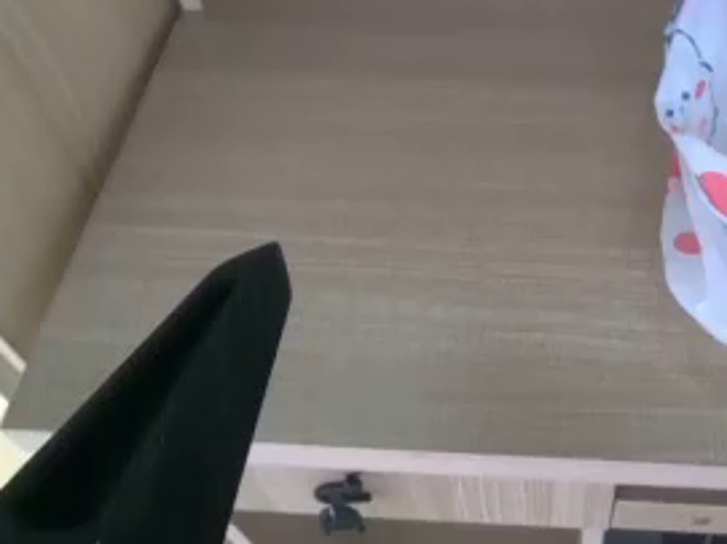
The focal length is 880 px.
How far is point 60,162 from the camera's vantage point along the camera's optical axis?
0.55m

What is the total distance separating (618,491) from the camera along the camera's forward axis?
484 millimetres

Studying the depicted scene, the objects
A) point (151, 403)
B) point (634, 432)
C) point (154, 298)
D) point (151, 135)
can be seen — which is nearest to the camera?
point (151, 403)

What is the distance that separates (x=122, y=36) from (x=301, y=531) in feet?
1.48

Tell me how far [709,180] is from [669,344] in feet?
0.28

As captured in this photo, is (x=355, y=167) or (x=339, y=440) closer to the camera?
(x=339, y=440)

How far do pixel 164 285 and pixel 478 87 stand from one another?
0.22m

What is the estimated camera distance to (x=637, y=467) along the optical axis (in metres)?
0.41

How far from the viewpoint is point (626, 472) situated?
41.4 cm

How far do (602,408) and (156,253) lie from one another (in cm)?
26.0

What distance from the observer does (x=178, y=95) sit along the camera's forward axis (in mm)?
602

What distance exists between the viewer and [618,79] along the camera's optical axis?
560mm

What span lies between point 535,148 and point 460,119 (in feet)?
0.17

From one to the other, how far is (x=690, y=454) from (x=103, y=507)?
36.4 cm

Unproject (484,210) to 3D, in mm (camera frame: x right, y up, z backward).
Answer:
(68, 35, -512)

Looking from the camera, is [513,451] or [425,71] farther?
[425,71]

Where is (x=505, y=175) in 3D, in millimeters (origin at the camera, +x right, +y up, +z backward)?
(83, 56, -525)

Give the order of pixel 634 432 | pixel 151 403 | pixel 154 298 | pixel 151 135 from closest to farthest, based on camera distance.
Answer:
pixel 151 403 < pixel 634 432 < pixel 154 298 < pixel 151 135

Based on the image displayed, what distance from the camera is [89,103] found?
57.4cm

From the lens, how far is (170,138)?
0.58 metres

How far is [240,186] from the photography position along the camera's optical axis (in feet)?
1.80

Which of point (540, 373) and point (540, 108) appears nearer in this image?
point (540, 373)

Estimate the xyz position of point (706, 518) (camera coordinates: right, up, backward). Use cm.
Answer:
(19.8, -14.5, -49.4)
